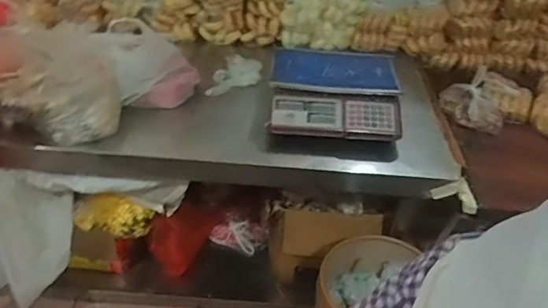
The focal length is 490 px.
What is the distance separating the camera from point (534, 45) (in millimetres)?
1481

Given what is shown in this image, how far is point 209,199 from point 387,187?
863 mm

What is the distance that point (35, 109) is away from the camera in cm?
109.6

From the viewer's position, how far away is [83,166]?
3.957ft

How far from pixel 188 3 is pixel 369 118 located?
0.71 metres

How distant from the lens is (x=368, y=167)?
3.797ft

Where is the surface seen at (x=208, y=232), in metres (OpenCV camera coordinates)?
(-0.229, 0.275, 1.708)

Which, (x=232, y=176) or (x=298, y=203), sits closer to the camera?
(x=232, y=176)

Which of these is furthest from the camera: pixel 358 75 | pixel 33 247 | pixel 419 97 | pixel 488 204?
pixel 419 97

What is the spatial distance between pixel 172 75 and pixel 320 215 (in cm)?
57.0

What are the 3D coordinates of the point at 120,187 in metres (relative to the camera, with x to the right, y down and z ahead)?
(-0.394, 0.086, 1.255)

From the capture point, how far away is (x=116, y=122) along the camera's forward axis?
3.881ft

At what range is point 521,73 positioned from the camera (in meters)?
1.56

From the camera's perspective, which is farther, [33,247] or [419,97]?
[419,97]

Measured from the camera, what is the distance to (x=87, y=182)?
123.3 centimetres

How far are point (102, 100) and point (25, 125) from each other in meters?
0.19

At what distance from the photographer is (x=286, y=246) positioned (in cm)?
151.5

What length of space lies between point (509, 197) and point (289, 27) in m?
0.80

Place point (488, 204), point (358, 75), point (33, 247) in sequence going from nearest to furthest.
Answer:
point (488, 204)
point (358, 75)
point (33, 247)

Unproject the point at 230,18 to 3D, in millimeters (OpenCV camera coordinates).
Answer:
(-134, -416, 1503)

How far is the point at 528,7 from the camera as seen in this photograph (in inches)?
54.78

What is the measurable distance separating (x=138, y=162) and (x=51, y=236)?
0.49 metres

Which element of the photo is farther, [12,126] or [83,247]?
[83,247]
